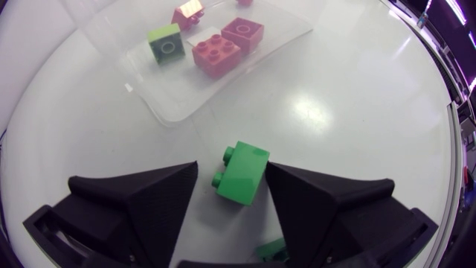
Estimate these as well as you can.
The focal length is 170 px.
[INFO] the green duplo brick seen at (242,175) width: 2.0 centimetres
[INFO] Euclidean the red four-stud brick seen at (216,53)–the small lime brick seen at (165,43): 5.2 centimetres
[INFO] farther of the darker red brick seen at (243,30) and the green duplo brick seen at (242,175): the darker red brick
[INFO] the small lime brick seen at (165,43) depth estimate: 13.7 centimetres
